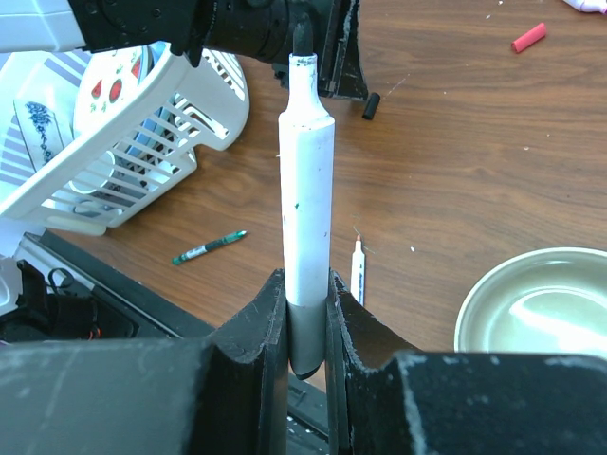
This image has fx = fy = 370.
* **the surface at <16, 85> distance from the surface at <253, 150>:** 0.417 m
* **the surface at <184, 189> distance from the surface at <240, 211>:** 0.118 m
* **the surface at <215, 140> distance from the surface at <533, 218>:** 0.373 m
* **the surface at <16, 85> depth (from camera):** 0.585 m
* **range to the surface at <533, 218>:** 0.325 m
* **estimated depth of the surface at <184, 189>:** 0.542 m
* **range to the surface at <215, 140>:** 0.484 m
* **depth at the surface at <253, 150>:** 0.502 m
